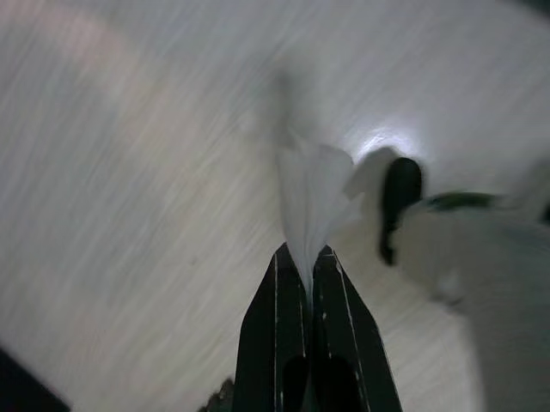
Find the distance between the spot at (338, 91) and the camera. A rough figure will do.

I'd estimate 58cm.

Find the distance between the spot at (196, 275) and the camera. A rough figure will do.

I'd estimate 70cm.

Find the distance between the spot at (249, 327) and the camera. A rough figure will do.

I'd estimate 7cm.

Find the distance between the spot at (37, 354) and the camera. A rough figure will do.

I'd estimate 85cm.

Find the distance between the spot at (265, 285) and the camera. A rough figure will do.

I'd estimate 8cm.

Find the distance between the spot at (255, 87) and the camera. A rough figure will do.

I'd estimate 61cm.

